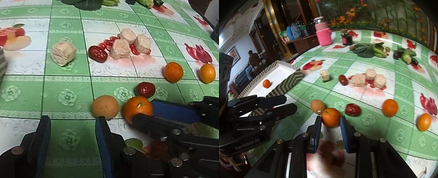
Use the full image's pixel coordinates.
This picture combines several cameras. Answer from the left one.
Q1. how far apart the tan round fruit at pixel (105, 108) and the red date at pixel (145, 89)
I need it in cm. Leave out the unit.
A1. 6.2

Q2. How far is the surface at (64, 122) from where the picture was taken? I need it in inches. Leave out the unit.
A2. 6.2

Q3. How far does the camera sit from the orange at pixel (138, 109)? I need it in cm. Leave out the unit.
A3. 15.9

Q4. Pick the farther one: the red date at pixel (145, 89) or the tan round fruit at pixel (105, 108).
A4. red date

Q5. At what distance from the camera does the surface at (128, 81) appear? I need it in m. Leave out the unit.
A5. 0.216

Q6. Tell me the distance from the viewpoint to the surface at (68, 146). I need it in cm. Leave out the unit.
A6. 14.4

